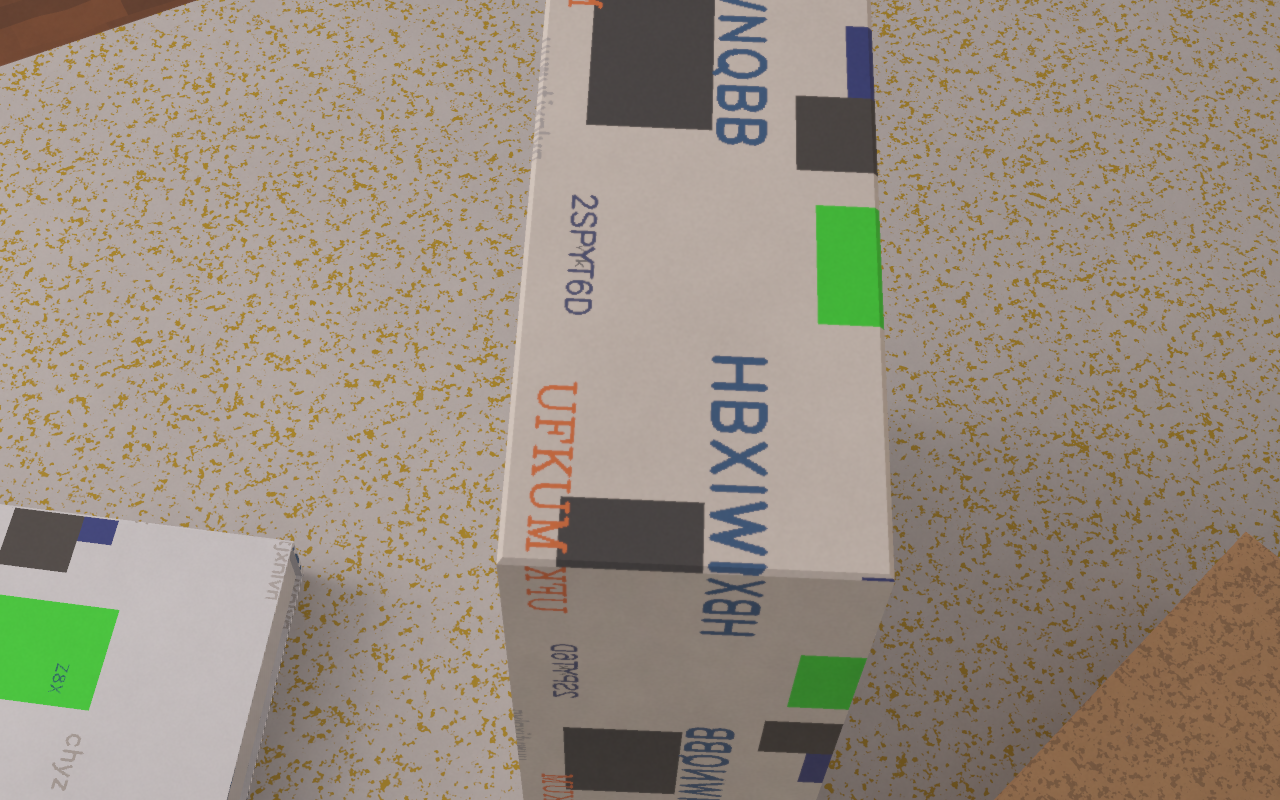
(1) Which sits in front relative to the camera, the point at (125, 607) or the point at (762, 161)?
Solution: point at (762, 161)
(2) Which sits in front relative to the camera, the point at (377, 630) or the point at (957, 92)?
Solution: point at (377, 630)
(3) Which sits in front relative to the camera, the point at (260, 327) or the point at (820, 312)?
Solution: point at (820, 312)
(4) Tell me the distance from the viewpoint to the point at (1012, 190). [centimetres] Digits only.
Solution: 64.7
